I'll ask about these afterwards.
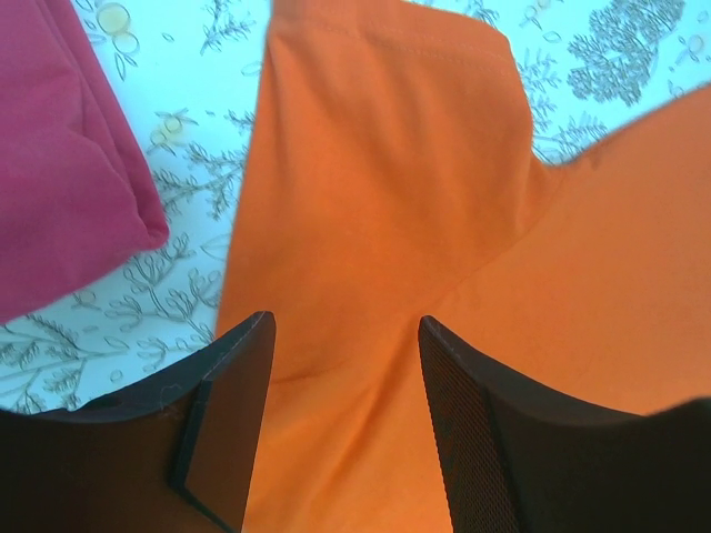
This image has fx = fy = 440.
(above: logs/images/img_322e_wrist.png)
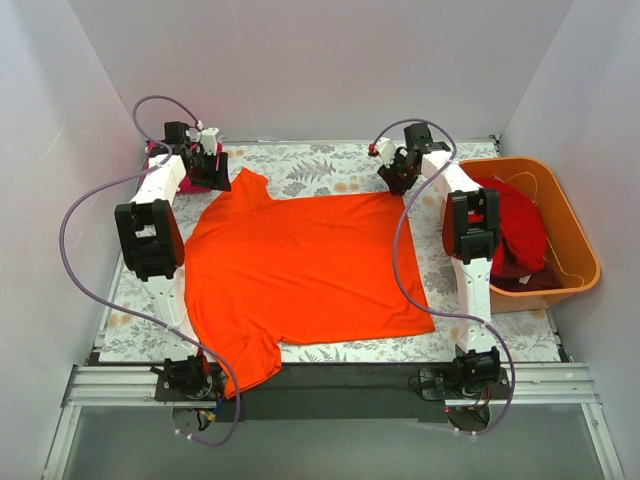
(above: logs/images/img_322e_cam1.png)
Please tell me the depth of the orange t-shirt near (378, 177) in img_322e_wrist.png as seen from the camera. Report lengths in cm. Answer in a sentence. In camera coordinates, the orange t-shirt near (378, 177) in img_322e_wrist.png has a depth of 21.0 centimeters.
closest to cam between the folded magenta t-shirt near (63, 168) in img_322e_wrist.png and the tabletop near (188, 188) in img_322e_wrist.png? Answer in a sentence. Looking at the folded magenta t-shirt near (63, 168) in img_322e_wrist.png and the tabletop near (188, 188) in img_322e_wrist.png, what sits nearer the lens is the folded magenta t-shirt.
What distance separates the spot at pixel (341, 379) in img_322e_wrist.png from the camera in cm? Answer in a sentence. As far as I can tell, the spot at pixel (341, 379) in img_322e_wrist.png is 23.0 centimeters from the camera.
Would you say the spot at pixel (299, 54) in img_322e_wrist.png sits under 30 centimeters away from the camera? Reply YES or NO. YES
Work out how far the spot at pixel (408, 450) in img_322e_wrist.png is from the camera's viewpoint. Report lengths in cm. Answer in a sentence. The depth at the spot at pixel (408, 450) in img_322e_wrist.png is 25.1 centimeters.
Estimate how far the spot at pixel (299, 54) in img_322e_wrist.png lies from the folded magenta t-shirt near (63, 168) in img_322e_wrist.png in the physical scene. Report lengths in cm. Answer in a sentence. distance from the folded magenta t-shirt near (63, 168) in img_322e_wrist.png to the spot at pixel (299, 54) in img_322e_wrist.png is roughly 10.7 centimeters
